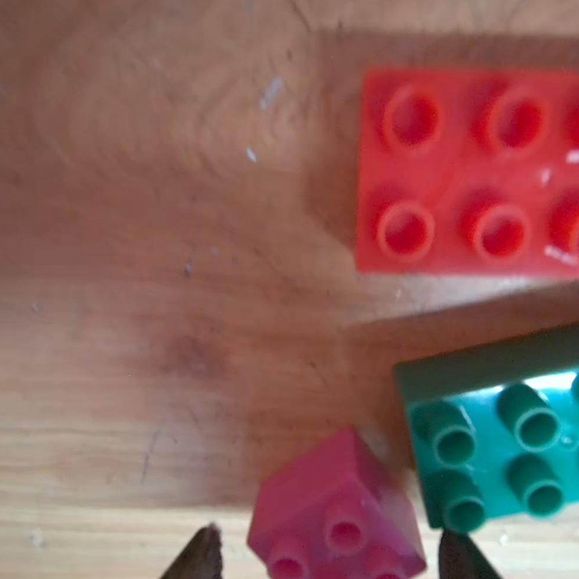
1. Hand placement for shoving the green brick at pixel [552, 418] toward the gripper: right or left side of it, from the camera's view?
right
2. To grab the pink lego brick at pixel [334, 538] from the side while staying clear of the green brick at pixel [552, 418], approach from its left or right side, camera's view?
left
